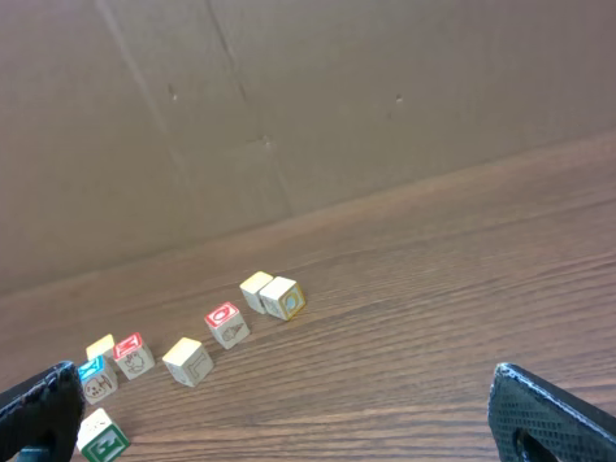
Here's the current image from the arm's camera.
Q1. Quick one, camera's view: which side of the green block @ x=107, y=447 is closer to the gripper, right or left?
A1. right

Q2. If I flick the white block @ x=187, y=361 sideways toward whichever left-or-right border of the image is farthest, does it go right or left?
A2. right

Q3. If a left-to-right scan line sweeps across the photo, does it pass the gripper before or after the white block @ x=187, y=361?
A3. after

